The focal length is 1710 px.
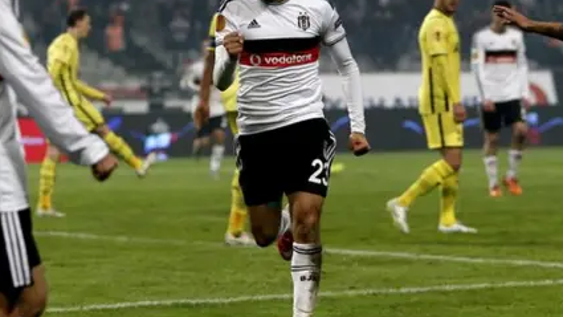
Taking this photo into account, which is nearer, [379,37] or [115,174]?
[115,174]

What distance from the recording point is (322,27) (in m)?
9.74

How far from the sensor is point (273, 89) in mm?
9750

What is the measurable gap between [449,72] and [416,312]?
6586 millimetres

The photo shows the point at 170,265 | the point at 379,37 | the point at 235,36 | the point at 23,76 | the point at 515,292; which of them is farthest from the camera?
the point at 379,37

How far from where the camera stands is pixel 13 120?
563cm

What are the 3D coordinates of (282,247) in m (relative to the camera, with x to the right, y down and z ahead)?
(0.01, 0.55, 10.59)

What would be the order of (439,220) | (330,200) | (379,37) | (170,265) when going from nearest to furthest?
1. (170,265)
2. (439,220)
3. (330,200)
4. (379,37)

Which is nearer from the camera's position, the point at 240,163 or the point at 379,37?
the point at 240,163

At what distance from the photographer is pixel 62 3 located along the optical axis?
3732 centimetres

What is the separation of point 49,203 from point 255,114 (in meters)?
9.90

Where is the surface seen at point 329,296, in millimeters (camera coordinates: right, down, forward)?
(312, 900, 11194)

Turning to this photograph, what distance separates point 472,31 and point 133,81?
8755 mm

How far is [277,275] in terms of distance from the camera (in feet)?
41.2

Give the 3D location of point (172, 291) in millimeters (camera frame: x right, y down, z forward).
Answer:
(-733, 894, 11591)

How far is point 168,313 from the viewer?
33.8 feet

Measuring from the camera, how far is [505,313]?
10172 millimetres

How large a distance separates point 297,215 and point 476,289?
2.61 metres

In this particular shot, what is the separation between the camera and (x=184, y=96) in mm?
36119

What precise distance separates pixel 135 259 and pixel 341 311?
393 cm

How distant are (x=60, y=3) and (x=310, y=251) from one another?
28.9 meters

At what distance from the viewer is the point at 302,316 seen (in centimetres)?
884

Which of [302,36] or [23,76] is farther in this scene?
[302,36]
